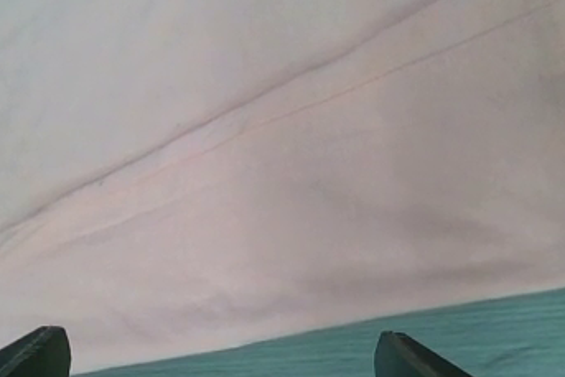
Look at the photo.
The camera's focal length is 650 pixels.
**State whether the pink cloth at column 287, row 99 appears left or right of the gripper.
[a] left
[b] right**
b

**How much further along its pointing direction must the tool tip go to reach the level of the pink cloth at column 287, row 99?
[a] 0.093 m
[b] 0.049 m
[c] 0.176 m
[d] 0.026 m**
c

